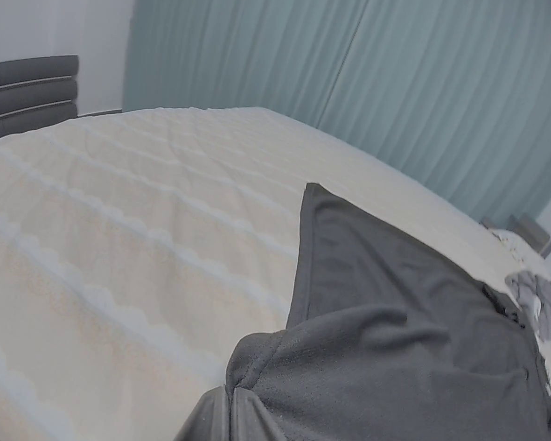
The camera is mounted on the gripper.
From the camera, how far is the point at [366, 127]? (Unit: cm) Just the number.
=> 149.4
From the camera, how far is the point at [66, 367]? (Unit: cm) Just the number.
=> 8.1
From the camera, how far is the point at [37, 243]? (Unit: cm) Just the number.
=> 13.2
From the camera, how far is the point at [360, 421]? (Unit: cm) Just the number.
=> 11.5
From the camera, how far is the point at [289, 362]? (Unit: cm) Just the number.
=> 12.9
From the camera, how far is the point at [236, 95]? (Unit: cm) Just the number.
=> 161.8
